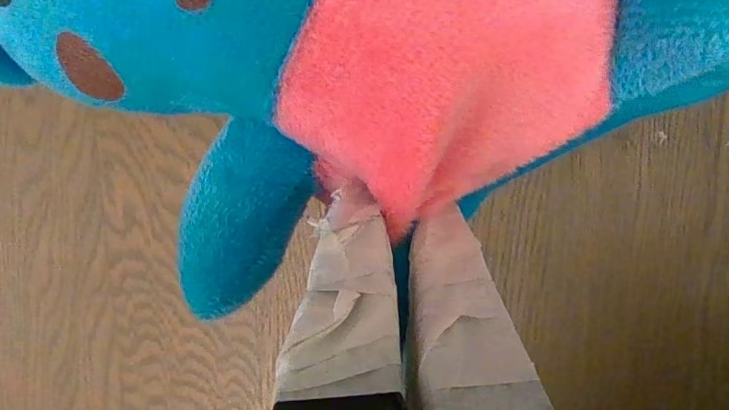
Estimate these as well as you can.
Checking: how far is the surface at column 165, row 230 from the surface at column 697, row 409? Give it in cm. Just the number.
49.9
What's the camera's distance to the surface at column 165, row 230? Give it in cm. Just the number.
50.2
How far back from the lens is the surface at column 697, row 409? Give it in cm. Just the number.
54.5
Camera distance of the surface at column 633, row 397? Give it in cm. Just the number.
54.3
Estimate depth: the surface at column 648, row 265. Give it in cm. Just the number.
52.1
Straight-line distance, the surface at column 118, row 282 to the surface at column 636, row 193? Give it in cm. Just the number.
44.8
